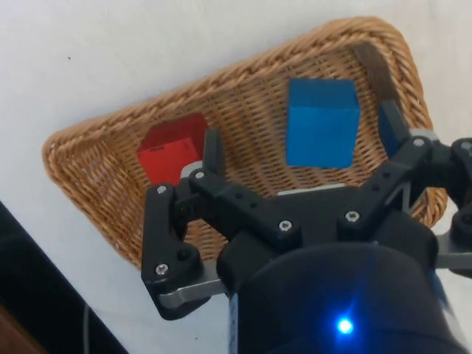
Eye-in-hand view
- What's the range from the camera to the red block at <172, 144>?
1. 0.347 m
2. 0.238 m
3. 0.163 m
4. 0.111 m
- 1
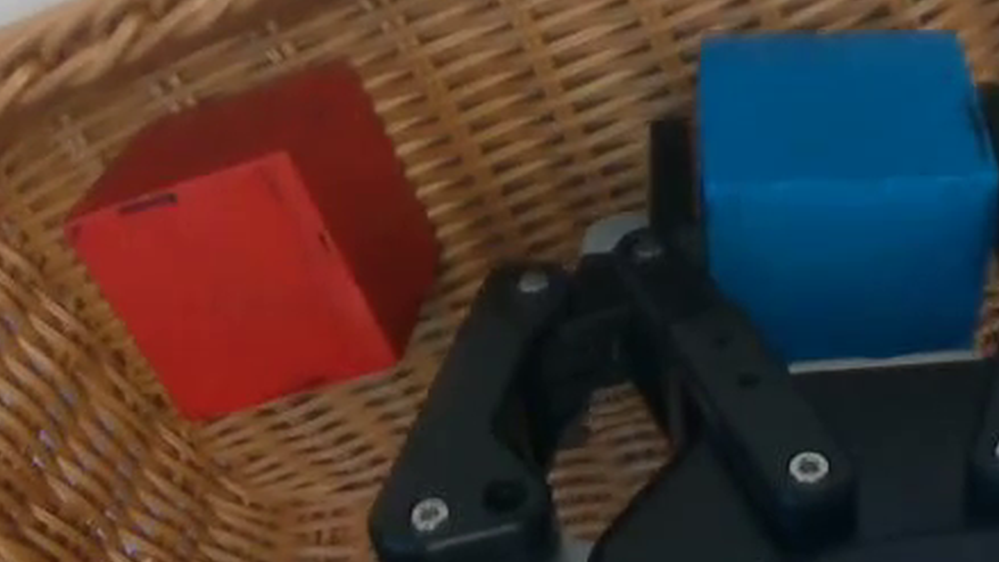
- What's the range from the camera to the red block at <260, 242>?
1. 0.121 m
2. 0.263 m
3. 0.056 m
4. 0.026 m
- 2
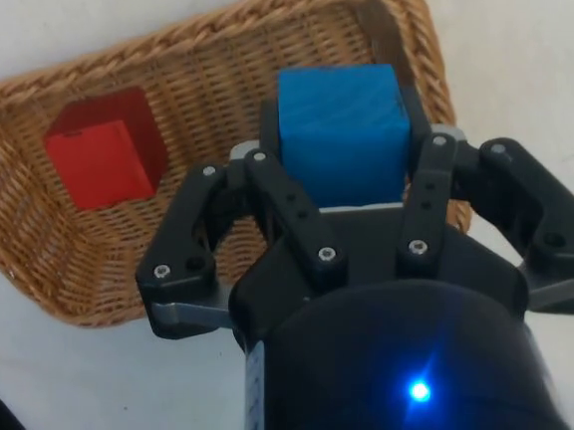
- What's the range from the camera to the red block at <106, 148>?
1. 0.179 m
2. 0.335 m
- 2
